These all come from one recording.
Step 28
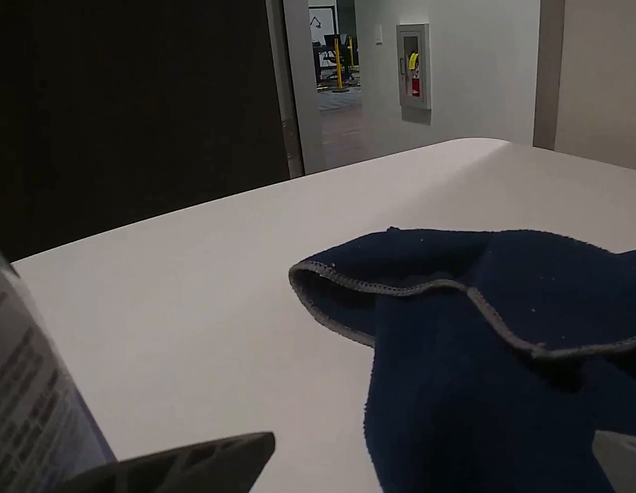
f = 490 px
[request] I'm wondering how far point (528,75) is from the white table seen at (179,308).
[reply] ~2.469 meters
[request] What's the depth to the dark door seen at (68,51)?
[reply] It's about 1.070 meters away.
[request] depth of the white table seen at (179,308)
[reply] That's 0.299 meters.
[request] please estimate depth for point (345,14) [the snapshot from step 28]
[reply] I'd estimate 3.929 meters.
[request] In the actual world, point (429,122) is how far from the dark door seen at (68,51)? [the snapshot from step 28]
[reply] About 2.409 meters, straight-line.
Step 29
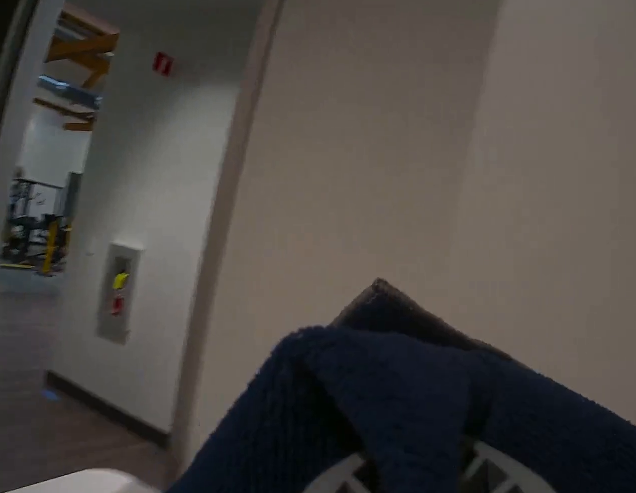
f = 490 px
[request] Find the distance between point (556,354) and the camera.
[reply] Point (556,354) sits about 0.234 meters away.
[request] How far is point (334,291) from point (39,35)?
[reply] Straight line: 1.198 meters.
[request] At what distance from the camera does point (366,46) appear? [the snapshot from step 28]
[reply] Depth: 3.522 meters.
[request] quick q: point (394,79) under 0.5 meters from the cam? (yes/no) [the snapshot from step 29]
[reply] no
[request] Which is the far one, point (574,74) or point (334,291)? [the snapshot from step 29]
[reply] Point (334,291) is farther.
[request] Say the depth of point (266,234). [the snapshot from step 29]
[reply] I'd estimate 0.709 meters.
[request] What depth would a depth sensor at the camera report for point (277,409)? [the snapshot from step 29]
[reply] Approximately 0.112 meters.
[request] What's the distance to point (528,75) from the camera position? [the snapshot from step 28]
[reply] That's 2.318 meters.
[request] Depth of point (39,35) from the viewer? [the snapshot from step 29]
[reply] Roughly 1.330 meters from the viewpoint.
